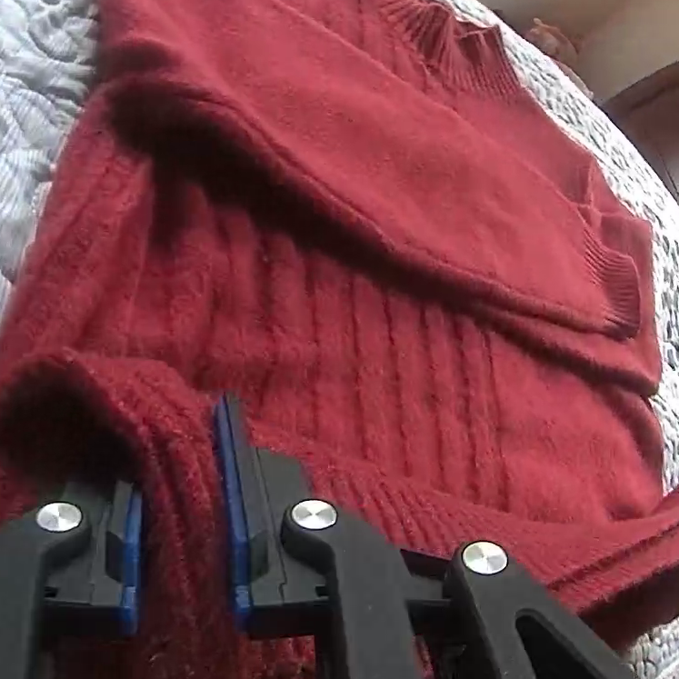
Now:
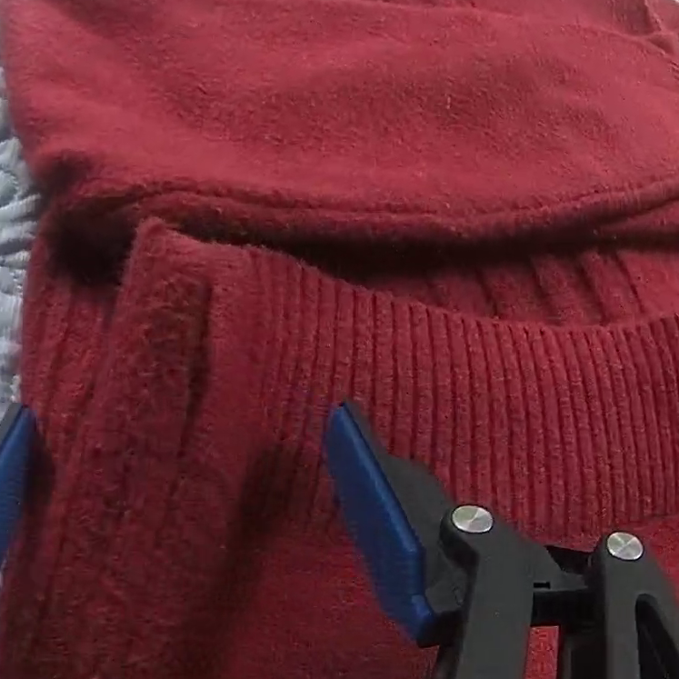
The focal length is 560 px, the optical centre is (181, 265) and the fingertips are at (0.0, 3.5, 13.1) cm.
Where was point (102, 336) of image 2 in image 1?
[138, 184]
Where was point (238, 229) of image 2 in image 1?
[255, 157]
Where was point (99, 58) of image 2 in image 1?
out of view
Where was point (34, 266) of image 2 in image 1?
[87, 113]
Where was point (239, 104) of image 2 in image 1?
[266, 84]
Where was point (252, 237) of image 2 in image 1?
[259, 168]
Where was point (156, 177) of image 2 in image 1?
[219, 91]
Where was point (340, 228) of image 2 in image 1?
[316, 195]
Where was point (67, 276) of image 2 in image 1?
[114, 132]
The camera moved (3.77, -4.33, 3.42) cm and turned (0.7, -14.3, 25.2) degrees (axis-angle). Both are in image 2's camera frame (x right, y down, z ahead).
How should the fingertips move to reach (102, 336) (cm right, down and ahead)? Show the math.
Match in image 1: (138, 184)
Lens distortion: small
With the camera's turn undone = (138, 184) rotated by (-0.7, 14.3, -25.2) degrees = (245, 186)
Disparity in y = 186 − 336 = -150 px
Pixels from centre = 186 − 265 = -79 px
Depth = (focal length × move down − pixels from centre × move ahead) ÷ disparity = (560 × (-4.33) − (-79) × 3.42) ÷ (-150) = (-2424.8 − (-270.18)) ÷ (-150) = -2154.62 ÷ (-150) = 14.4 cm
Right of the camera = (x − centre x) × depth ÷ focal length = (102 − 181) × 14.4 ÷ 560 = -2.0 cm
Down from the camera = (y − centre y) × depth ÷ focal length = (336 − 265) × 14.4 ÷ 560 = 1.8 cm
From the fingertips = (right, down, depth) − fingertips = (-2.0, 1.8, 14.4) − (0.0, 3.5, 13.1) = (-2.0, -1.7, 1.3) cm
Would the fingertips close on that exact spot? no
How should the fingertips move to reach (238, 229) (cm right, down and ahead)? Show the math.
Match in image 1: (255, 157)
Lens distortion: small
With the camera's turn undone = (255, 157) rotated by (-0.7, 14.3, -25.2) degrees = (344, 105)
Disparity in y = 105 − 229 = -124 px
Pixels from centre = 105 − 265 = -160 px
Depth = (focal length × move down − pixels from centre × move ahead) ÷ disparity = (560 × (-4.33) − (-160) × 3.42) ÷ (-124) = (-2424.8 − (-547.2)) ÷ (-124) = -1877.6 ÷ (-124) = 15.1 cm
Right of the camera = (x − centre x) × depth ÷ focal length = (238 − 181) × 15.1 ÷ 560 = 1.5 cm
Down from the camera = (y − centre y) × depth ÷ focal length = (229 − 265) × 15.1 ÷ 560 = -1.0 cm
From the fingertips = (right, down, depth) − fingertips = (1.5, -1.0, 15.1) − (0.0, 3.5, 13.1) = (1.5, -4.5, 2.0) cm
Would the fingertips close on that exact spot? no
